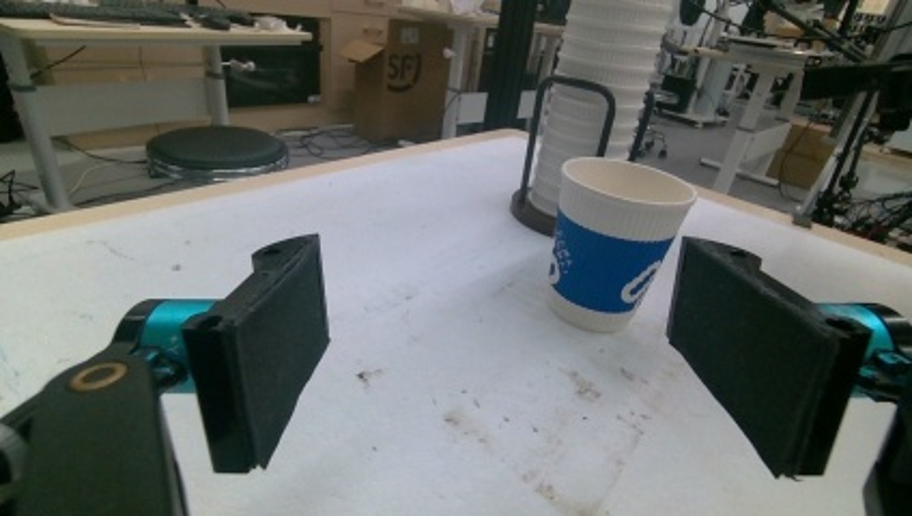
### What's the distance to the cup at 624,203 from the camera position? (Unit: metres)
About 0.24 m

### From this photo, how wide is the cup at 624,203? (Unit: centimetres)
About 6 cm

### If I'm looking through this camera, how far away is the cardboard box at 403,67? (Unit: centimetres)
About 260 cm

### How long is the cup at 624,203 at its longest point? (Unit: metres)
About 0.11 m

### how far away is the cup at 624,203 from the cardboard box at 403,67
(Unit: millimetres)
About 2598 mm

